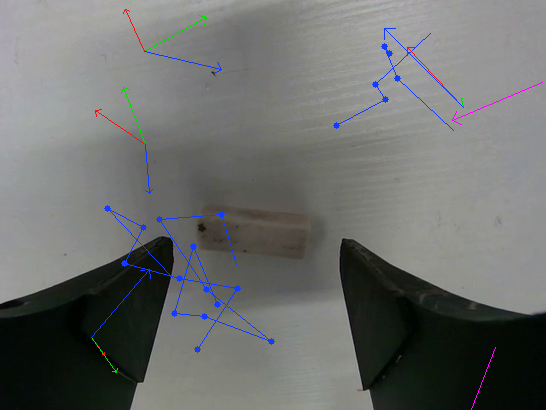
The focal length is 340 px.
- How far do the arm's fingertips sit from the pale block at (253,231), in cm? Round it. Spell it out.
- One centimetre.
